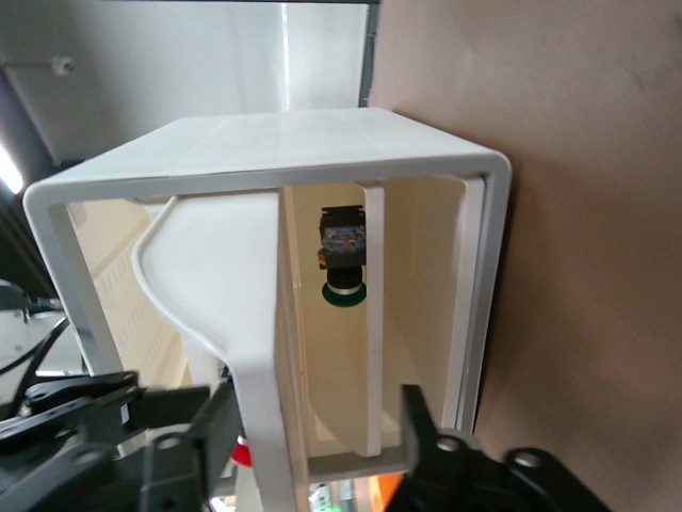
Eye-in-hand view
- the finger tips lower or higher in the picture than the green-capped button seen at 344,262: lower
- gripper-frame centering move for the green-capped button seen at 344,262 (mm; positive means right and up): [10, 47]
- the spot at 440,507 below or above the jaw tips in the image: below
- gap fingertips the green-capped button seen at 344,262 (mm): 166
